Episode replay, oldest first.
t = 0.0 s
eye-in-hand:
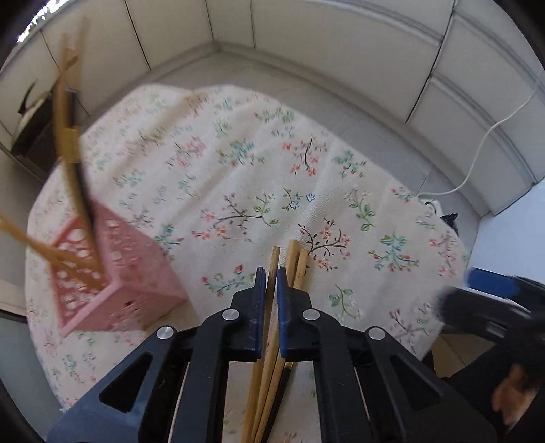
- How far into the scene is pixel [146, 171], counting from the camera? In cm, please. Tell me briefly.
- About 23.5 centimeters.
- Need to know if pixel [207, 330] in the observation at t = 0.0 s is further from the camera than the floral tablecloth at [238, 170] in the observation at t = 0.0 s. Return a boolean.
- false
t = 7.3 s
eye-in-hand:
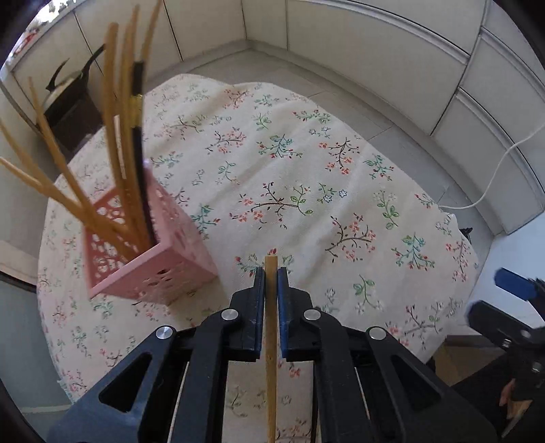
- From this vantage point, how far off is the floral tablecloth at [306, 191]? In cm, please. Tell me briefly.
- Its depth is about 22.4 centimeters.
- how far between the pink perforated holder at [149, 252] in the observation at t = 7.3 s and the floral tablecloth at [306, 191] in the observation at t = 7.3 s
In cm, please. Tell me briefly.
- Straight line: 17.0 centimeters.
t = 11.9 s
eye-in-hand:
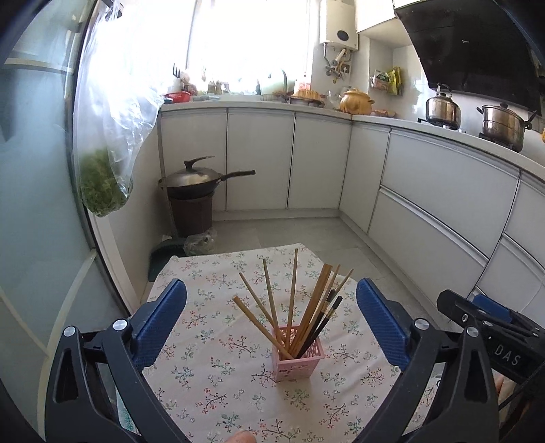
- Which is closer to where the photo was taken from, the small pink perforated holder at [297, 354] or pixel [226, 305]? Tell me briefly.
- The small pink perforated holder at [297, 354] sits closer.
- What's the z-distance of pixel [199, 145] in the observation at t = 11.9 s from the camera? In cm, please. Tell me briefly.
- About 112.0 centimeters.
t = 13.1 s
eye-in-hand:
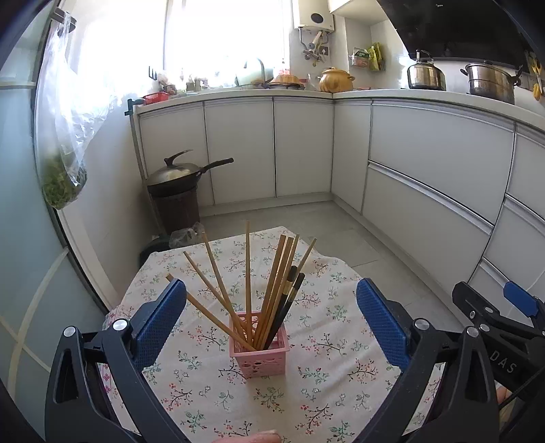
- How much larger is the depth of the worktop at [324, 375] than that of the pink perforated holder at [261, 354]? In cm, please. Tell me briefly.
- Just about 4.6 centimeters.
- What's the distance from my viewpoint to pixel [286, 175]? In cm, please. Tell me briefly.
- Looks like 134.8 centimeters.
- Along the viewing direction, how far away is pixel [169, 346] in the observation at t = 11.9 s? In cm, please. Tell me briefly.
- About 35.3 centimeters.
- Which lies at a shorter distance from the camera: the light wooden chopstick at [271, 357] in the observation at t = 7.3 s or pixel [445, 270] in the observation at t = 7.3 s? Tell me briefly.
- The light wooden chopstick at [271, 357] in the observation at t = 7.3 s is closer.
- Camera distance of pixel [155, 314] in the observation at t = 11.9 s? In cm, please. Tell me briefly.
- 7.7 centimeters.
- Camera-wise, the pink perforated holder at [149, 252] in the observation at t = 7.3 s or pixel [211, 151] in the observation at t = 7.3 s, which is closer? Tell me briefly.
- The pink perforated holder at [149, 252] in the observation at t = 7.3 s is closer.
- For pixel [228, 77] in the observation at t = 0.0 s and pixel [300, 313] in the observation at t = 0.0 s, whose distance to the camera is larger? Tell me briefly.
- Pixel [228, 77] in the observation at t = 0.0 s, by depth.
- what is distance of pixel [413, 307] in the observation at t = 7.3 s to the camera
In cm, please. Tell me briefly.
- About 16.5 centimeters.
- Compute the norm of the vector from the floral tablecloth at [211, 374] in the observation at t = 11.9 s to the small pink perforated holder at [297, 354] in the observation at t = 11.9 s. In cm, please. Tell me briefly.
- Close to 17.1 centimeters.
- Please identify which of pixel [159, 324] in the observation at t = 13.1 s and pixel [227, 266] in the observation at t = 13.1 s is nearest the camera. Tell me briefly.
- Should be pixel [159, 324] in the observation at t = 13.1 s.
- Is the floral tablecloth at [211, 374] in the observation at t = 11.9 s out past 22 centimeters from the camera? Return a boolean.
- true
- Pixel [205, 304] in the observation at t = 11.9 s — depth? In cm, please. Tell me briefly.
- 46.9 centimeters.
